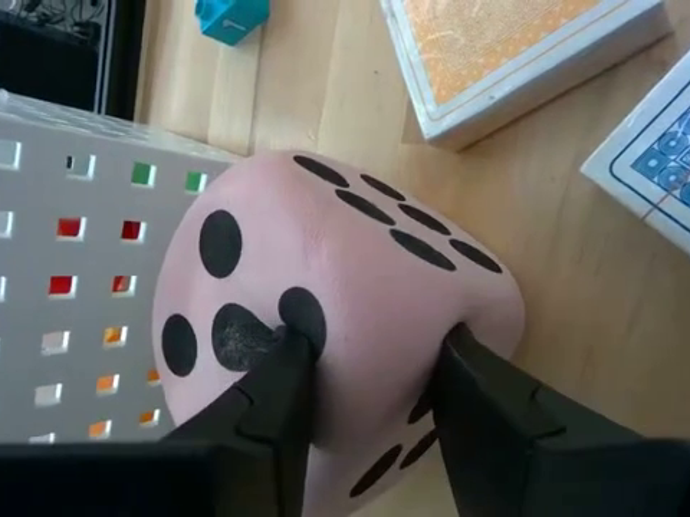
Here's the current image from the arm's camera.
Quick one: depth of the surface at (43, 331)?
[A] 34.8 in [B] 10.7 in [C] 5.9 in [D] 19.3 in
[C]
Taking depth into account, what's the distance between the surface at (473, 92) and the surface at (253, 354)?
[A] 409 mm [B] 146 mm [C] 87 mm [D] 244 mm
[C]
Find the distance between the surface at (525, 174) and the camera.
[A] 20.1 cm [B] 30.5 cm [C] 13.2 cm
[C]
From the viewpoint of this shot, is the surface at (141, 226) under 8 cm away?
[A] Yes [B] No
[B]
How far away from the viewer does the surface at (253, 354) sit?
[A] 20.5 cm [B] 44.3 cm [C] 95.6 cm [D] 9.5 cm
[D]
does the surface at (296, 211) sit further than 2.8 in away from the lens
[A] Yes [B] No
[A]
